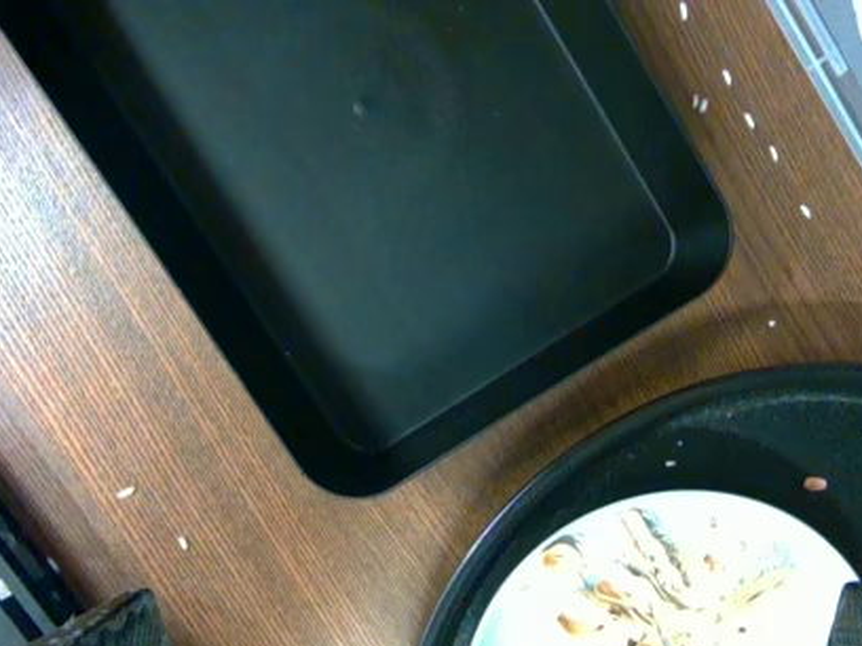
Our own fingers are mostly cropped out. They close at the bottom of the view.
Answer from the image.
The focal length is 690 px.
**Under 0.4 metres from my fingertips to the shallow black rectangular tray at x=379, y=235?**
yes

